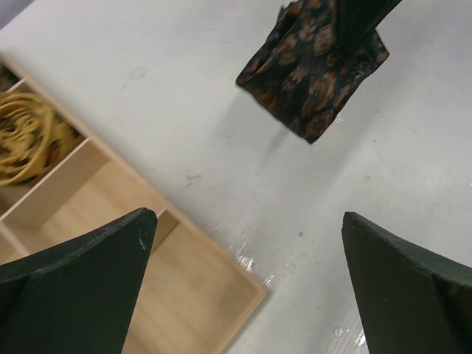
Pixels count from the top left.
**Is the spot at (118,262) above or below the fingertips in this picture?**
below

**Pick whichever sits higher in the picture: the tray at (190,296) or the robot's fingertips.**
the robot's fingertips

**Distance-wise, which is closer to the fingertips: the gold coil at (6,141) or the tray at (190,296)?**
the tray

